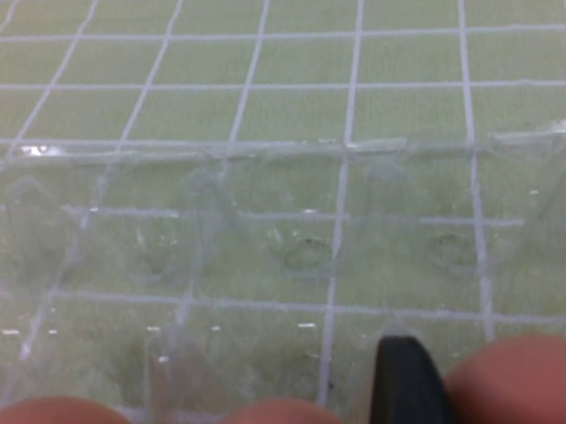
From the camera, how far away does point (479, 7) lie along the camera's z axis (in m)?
0.33

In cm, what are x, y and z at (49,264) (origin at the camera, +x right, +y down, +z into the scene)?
(-8.7, 2.0, 24.2)

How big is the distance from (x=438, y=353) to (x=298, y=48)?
7.06 inches

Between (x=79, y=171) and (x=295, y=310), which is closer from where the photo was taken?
(x=295, y=310)

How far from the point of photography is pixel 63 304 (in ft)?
0.75

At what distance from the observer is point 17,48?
34.8 centimetres

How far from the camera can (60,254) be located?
24.4cm

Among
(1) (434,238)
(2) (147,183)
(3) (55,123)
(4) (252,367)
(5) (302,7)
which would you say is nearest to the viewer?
(4) (252,367)

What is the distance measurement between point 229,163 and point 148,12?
13.6 cm

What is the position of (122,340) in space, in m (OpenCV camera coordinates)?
(-0.054, 0.043, 0.218)

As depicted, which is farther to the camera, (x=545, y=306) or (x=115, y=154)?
(x=115, y=154)

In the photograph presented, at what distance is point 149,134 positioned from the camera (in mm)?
288

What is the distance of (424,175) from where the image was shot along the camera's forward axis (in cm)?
25.6

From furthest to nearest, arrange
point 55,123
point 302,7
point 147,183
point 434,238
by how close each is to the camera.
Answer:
1. point 302,7
2. point 55,123
3. point 147,183
4. point 434,238

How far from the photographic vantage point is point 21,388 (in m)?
0.21

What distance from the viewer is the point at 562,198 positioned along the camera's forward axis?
0.798 feet

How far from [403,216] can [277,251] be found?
0.159 feet

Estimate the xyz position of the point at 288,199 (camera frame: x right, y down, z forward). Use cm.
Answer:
(0.2, -0.5, 25.3)

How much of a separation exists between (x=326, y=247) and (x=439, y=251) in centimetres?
4.0

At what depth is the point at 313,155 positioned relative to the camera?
0.27m

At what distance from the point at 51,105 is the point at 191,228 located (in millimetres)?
114

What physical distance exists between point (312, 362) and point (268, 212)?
0.07 metres

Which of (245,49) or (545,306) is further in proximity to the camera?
(245,49)
